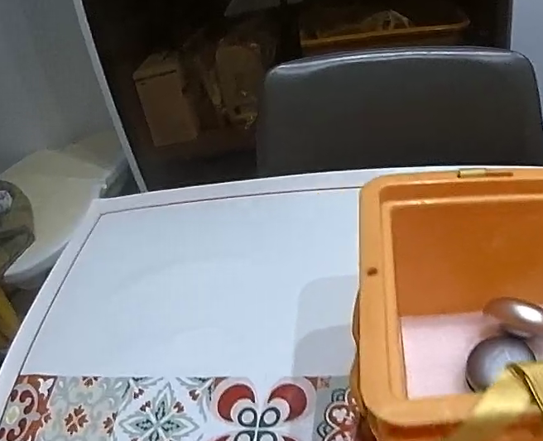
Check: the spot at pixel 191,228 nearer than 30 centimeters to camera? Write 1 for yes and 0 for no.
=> 0
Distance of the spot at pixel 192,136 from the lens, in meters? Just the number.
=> 1.280
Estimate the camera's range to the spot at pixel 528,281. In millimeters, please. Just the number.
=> 374
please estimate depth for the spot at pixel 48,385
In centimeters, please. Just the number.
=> 47.8
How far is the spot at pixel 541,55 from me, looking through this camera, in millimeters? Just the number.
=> 837
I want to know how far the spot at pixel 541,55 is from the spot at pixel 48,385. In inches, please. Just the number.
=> 37.3
